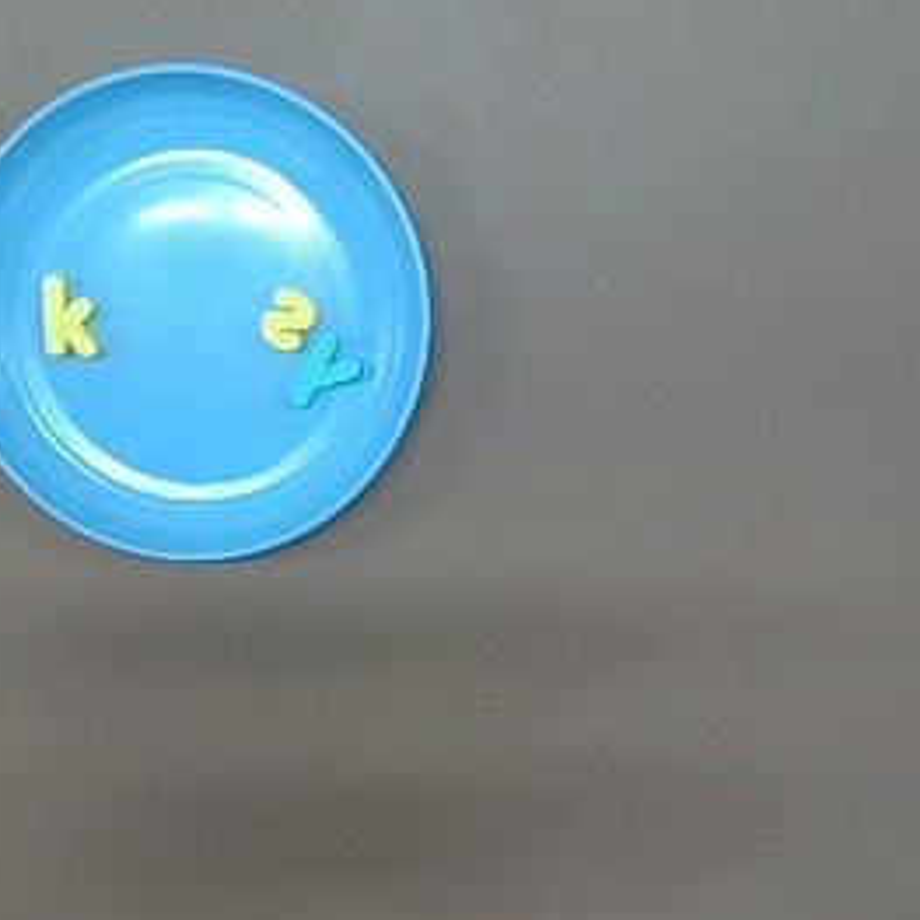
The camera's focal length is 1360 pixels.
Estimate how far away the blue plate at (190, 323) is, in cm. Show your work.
True span ≈ 19.7 cm
Edge pixels: (188, 68), (188, 557)
Apparent span = 557 - 68 = 489 px
Distance = focal length · true span / apparent span = 1360 · 19.7 / 489 = 54.8 cm
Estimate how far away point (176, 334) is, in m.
0.569
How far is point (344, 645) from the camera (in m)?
0.602
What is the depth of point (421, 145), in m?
0.555
